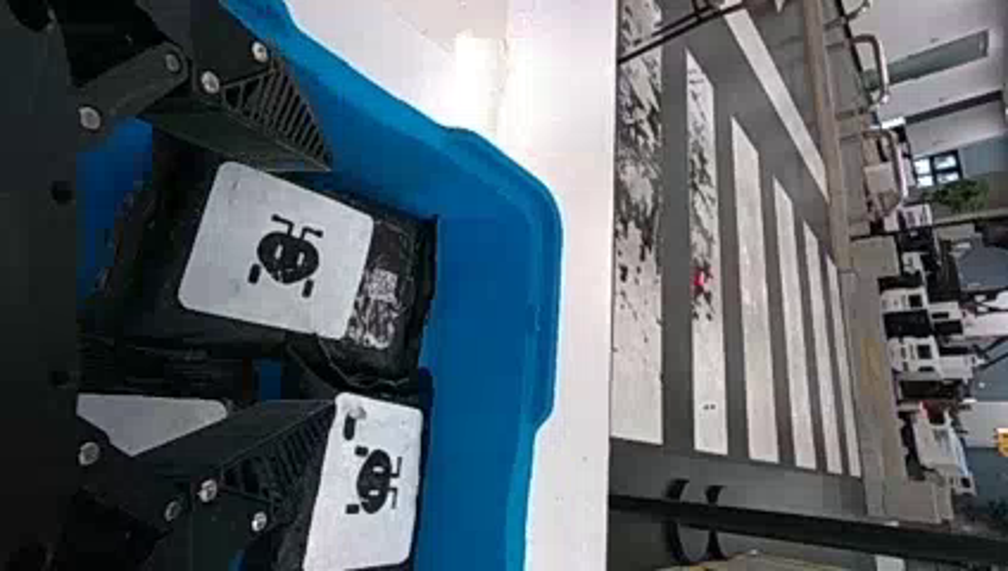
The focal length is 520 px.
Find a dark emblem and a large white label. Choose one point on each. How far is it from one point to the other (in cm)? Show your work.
Dark emblem: at (288, 255), depth: about 20.5 cm
Large white label: at (219, 274), depth: about 18.7 cm
Gap in the image plane: about 1.9 cm
Depth gap = 20.5 - 18.7 = 1.8 cm
Total distance = sqrt(gap in the image plane^2 + depth gap^2) = sqrt(1.9^2 + 1.8^2) = 2.6 cm
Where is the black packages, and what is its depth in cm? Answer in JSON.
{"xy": [410, 255], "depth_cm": 25.7}
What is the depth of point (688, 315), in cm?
244.6
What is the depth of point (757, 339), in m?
3.17
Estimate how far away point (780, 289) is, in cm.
374.8
